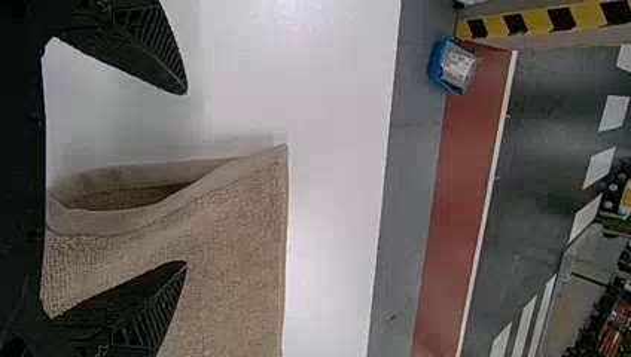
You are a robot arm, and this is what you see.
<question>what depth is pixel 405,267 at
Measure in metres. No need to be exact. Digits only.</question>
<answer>2.1</answer>
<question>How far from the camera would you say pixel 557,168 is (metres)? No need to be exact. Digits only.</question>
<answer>3.9</answer>
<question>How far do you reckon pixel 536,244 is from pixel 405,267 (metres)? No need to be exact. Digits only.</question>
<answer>3.0</answer>
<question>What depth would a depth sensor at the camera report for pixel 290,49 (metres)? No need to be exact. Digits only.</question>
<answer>0.3</answer>
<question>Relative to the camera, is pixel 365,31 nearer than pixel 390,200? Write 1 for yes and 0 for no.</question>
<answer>1</answer>
